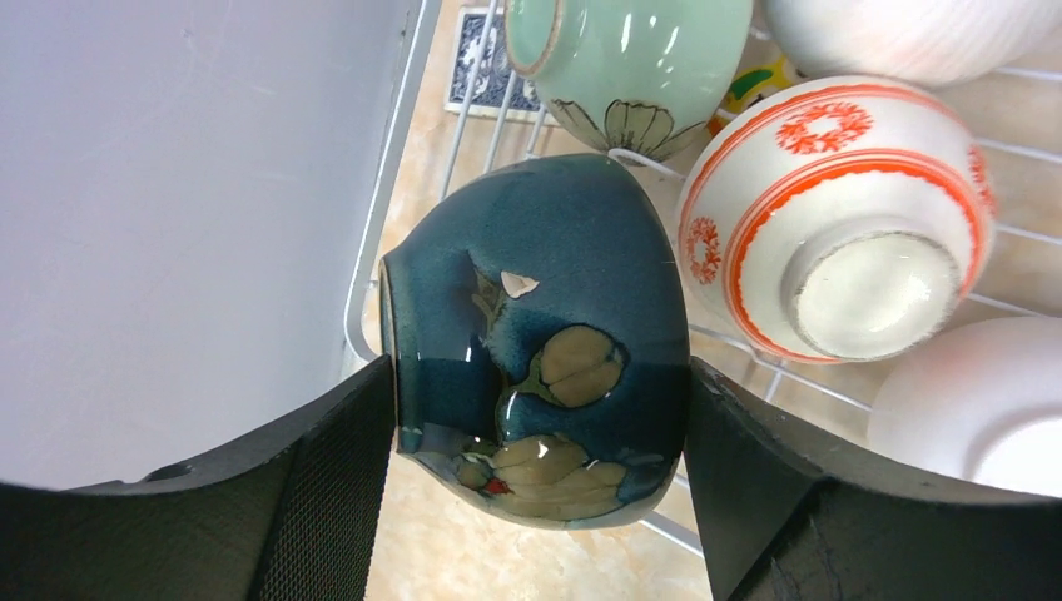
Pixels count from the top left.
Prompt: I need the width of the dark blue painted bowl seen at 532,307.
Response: Approximately 7.0 cm.

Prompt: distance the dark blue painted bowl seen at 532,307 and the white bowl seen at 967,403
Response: Approximately 16.8 cm.

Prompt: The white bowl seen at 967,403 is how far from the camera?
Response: Approximately 18.7 cm.

